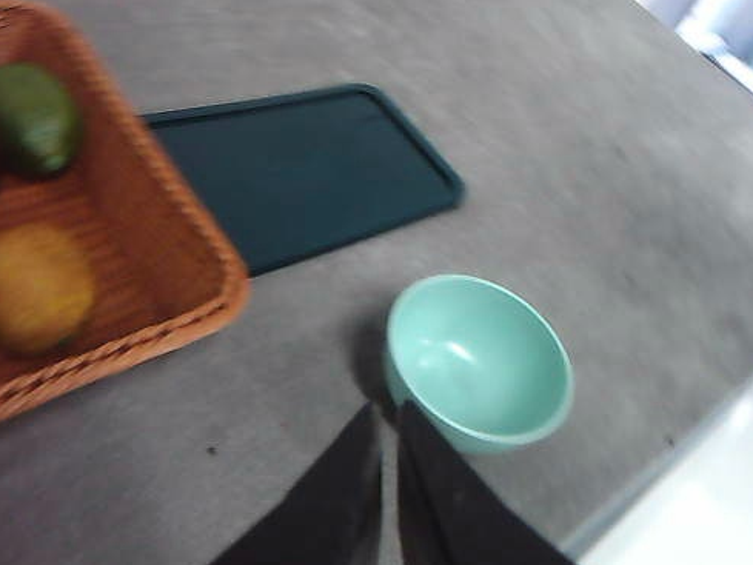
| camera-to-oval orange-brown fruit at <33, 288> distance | 13.9 inches |
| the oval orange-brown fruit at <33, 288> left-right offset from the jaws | left: 7.1 inches |
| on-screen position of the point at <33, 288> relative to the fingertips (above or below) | above |
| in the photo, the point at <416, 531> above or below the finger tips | below |
